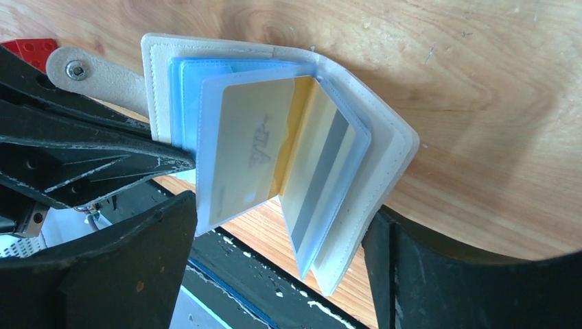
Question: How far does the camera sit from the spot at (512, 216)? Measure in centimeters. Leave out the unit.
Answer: 12.9

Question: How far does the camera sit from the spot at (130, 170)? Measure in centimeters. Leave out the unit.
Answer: 17.5

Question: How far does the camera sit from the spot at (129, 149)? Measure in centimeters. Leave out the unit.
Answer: 15.5

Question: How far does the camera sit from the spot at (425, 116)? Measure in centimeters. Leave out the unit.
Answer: 13.4

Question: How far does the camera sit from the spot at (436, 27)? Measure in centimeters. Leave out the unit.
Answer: 12.0

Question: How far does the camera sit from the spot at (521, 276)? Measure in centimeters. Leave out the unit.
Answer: 4.6

